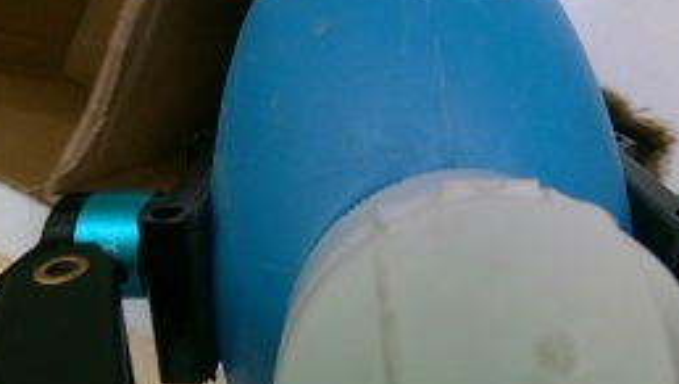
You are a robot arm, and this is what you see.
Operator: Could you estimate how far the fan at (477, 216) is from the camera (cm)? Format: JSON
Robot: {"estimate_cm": null}
Operator: Of the two, the spot at pixel (469, 64) and the spot at pixel (393, 293), which one is farther back? Format: JSON
Robot: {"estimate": "spot at pixel (469, 64)"}
Operator: Where in the image do you see a white cap, and how far from the camera (in cm)? Format: JSON
Robot: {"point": [493, 340], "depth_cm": 6.0}
Operator: At which pixel can you see a bottle, and how far away, in cm? Format: JSON
Robot: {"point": [414, 111], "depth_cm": 8.4}
